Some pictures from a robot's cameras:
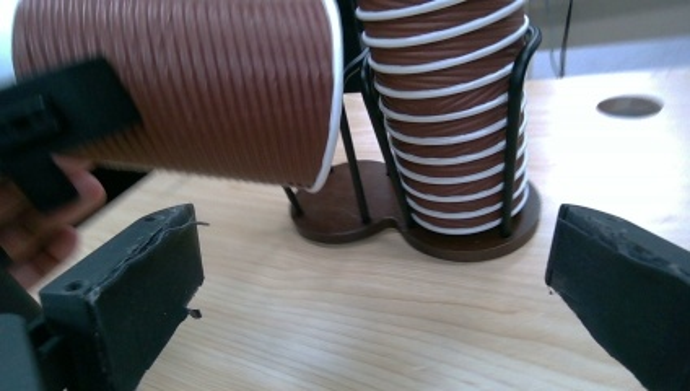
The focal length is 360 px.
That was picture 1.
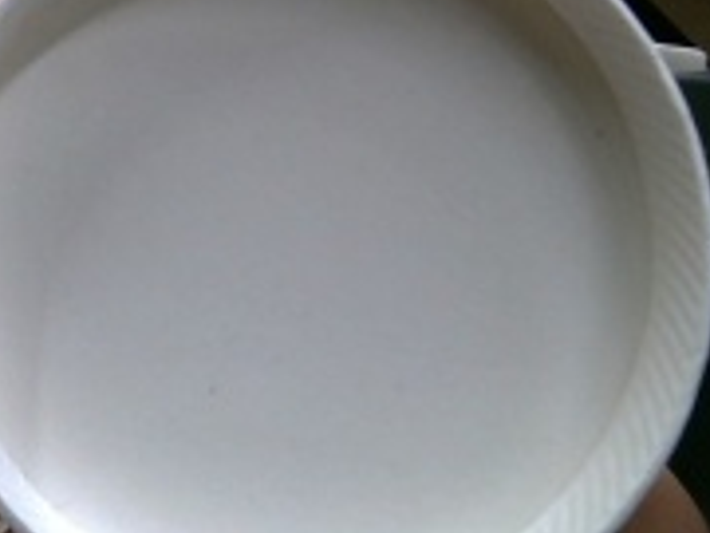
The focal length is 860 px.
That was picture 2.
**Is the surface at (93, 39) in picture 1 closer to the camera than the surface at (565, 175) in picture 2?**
No.

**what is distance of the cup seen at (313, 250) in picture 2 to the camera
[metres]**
0.085 m.

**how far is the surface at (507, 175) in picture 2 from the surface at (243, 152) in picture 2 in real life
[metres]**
0.026 m.

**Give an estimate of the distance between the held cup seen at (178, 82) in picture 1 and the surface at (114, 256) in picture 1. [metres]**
0.078 m.

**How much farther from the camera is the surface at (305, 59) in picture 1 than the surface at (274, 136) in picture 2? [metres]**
0.040 m.

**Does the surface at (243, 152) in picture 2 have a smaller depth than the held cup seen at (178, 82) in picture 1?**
Yes.

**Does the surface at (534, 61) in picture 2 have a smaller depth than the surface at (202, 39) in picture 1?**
Yes.

